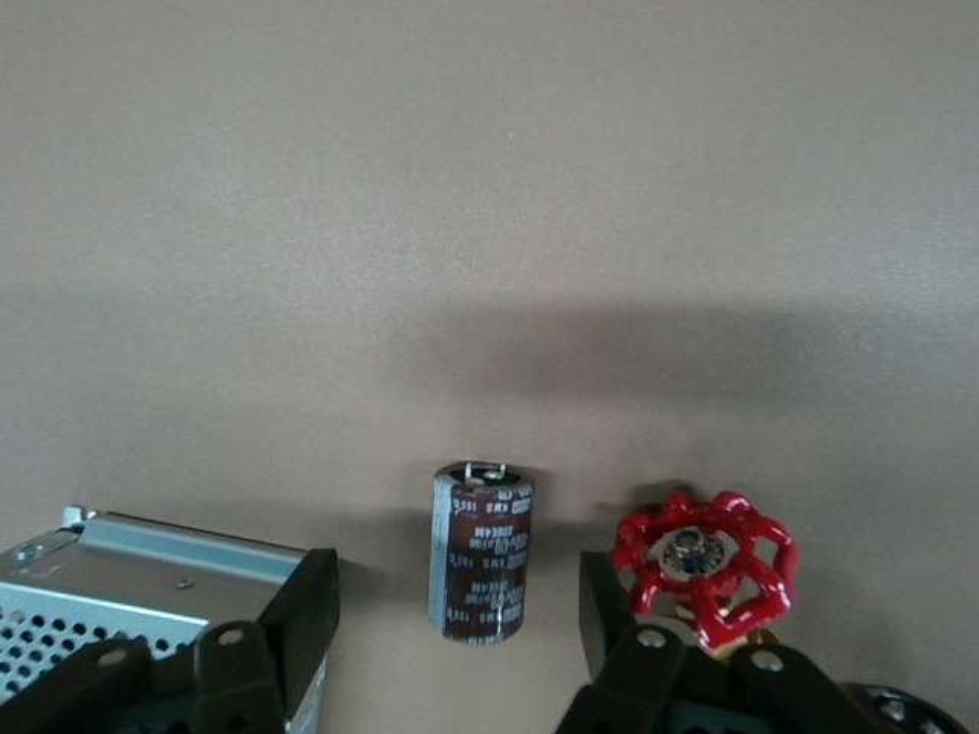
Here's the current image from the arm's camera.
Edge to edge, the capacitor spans 2.8 centimetres.
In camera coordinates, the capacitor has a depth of 16.5 centimetres.
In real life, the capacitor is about 5.3 centimetres long.
